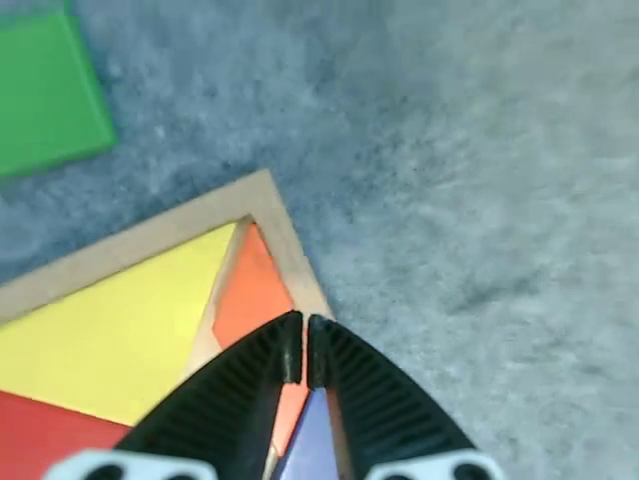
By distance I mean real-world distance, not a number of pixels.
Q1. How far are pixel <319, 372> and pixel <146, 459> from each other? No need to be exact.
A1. About 2 in.

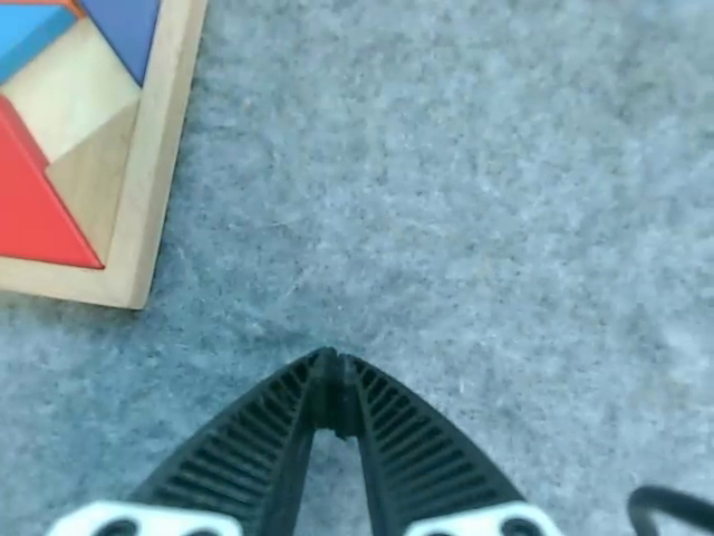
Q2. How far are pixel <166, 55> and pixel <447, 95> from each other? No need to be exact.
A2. About 3 in.

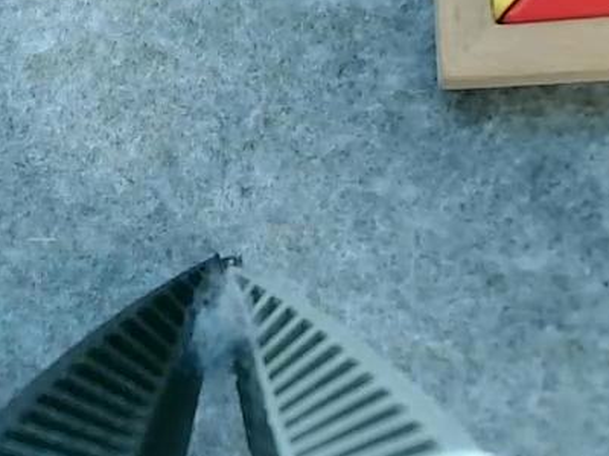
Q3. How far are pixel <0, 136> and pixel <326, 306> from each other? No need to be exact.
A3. About 3 in.

